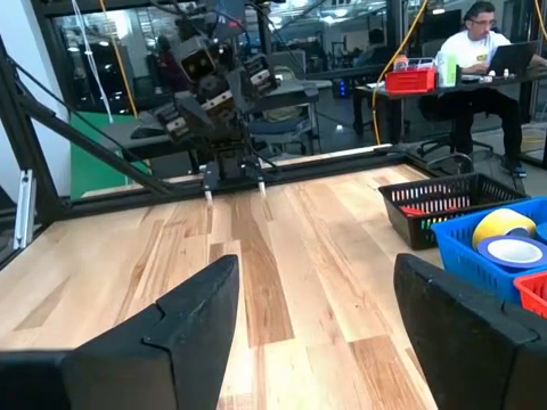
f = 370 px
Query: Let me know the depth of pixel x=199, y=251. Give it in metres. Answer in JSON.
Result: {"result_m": 0.53}
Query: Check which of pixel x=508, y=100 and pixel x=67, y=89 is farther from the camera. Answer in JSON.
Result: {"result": "pixel x=67, y=89"}
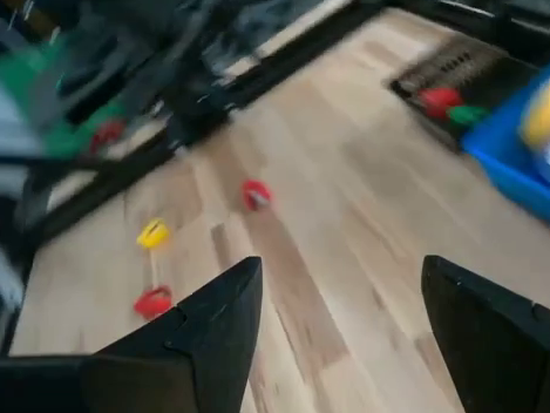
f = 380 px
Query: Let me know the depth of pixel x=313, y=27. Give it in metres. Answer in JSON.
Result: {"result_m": 0.65}
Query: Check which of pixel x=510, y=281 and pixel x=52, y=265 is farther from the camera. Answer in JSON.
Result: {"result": "pixel x=52, y=265"}
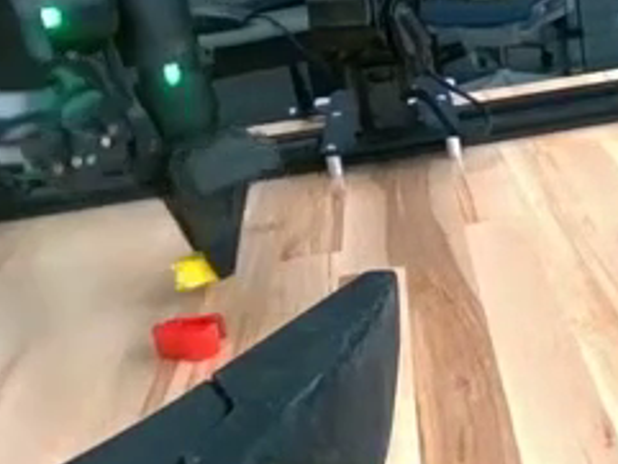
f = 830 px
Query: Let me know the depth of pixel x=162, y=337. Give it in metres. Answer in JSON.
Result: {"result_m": 0.51}
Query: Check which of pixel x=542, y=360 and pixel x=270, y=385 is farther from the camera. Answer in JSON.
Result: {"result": "pixel x=542, y=360"}
